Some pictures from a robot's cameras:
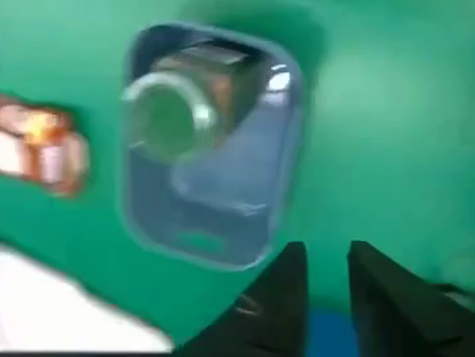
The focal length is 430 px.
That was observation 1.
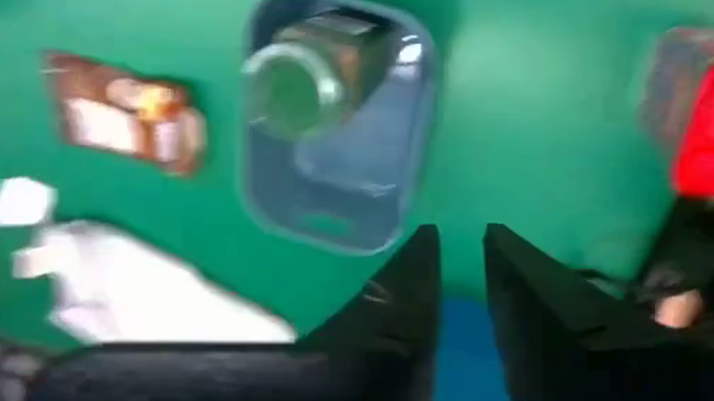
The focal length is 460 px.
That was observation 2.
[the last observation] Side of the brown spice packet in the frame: left.
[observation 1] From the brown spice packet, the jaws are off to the right as seen in the photo.
